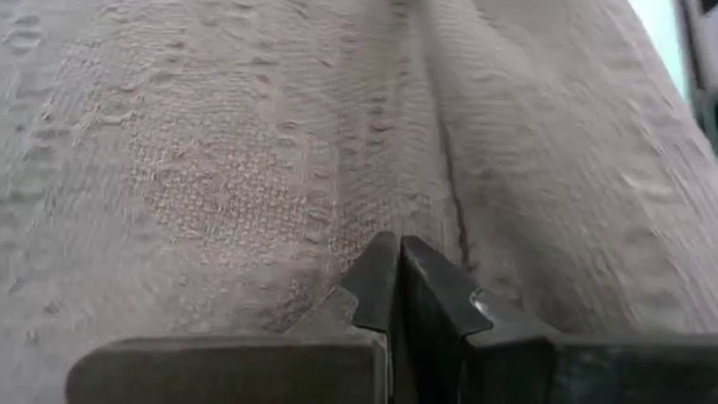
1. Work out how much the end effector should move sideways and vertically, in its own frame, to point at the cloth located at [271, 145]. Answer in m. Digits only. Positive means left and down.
[+0.04, -0.03]
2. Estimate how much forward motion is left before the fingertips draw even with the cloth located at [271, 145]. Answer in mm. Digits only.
18
